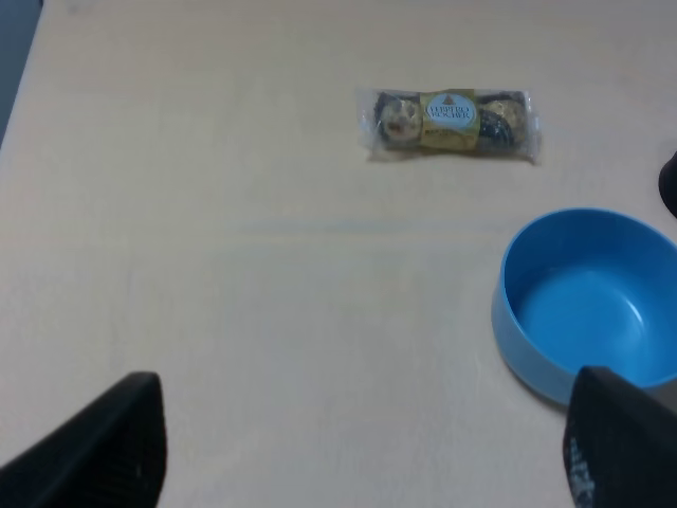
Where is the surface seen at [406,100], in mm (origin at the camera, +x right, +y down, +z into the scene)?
(41, -105, 426)

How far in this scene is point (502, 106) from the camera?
0.44 meters

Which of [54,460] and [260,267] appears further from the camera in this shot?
[260,267]

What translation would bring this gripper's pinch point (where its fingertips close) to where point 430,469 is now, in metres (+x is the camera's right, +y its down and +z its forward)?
(0.041, 0.079, 0.208)

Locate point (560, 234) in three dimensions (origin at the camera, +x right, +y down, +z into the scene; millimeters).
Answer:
(128, -14, 383)

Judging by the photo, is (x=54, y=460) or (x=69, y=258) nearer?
(x=54, y=460)

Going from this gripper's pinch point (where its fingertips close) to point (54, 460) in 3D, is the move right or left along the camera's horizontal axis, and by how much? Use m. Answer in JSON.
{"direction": "left", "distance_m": 0.043}

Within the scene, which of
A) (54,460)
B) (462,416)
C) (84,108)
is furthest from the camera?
(84,108)

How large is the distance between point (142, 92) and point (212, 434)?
0.952 feet

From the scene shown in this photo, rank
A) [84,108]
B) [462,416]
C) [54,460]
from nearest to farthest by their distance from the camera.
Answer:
[54,460] → [462,416] → [84,108]

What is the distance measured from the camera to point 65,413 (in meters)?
0.35

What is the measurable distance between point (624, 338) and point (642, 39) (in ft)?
1.03

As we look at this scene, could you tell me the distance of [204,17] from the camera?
566mm

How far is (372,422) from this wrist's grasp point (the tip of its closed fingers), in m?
0.23

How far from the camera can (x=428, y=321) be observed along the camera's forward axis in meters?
0.39

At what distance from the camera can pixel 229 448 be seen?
1.108ft

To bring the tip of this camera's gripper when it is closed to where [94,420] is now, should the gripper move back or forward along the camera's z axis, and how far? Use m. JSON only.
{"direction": "back", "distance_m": 0.024}

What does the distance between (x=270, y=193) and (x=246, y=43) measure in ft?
0.56

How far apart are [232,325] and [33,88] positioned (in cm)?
27.4

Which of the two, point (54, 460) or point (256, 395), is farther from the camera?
point (256, 395)

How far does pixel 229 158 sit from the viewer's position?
18.43 inches

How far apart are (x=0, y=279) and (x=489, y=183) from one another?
1.073ft

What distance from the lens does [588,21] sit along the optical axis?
0.58 m

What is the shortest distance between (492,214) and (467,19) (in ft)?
0.74

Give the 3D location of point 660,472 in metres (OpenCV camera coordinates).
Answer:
(0.045, 0.030, 0.091)

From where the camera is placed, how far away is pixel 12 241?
0.42 metres

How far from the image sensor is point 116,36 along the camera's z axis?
21.49 inches
